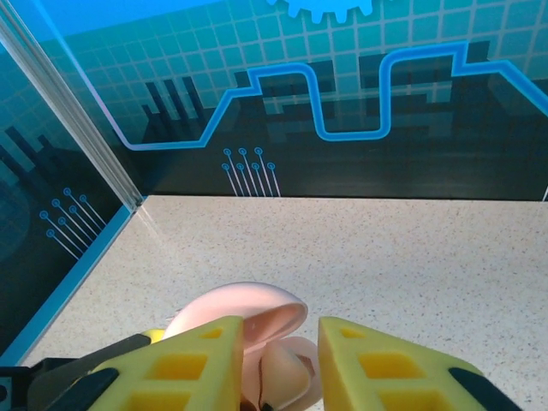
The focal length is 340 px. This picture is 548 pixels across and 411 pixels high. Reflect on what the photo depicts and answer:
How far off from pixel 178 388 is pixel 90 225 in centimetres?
88.4

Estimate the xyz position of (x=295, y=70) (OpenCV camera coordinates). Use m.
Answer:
(0.034, -0.231, 0.557)

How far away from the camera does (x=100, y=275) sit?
2.377ft

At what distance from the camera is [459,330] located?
0.470 meters

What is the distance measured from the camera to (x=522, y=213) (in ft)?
1.913

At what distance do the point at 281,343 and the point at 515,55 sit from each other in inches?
21.29

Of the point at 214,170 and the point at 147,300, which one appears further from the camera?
the point at 214,170

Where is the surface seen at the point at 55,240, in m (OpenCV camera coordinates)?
(-0.492, 0.070, 0.742)

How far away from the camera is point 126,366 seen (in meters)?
0.065

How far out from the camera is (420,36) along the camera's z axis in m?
0.470

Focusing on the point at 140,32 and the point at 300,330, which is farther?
the point at 140,32

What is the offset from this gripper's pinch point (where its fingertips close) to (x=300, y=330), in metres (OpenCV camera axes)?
(0.038, 0.157, 0.435)

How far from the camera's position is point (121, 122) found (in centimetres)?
75.3

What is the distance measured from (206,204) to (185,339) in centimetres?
75.1

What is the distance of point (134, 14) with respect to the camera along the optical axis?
0.566 meters

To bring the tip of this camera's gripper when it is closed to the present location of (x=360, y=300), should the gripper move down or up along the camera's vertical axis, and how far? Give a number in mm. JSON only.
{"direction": "down", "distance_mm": 113}

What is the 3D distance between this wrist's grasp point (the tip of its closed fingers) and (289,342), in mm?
13

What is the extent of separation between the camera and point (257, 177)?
750 mm

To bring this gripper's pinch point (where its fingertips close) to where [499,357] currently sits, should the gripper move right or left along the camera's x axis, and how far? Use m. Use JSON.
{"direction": "right", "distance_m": 0.293}

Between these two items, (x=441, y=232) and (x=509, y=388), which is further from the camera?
(x=441, y=232)

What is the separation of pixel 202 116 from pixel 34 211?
410 millimetres

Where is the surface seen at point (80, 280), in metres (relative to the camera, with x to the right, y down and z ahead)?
(-0.430, 0.158, 0.735)

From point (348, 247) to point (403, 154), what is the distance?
19.7 cm

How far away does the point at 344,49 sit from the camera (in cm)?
51.1

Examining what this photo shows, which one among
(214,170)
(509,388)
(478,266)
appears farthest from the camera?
(214,170)

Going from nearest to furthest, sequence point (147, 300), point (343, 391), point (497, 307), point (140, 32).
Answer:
1. point (343, 391)
2. point (497, 307)
3. point (140, 32)
4. point (147, 300)

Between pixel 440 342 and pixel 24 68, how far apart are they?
89.1cm
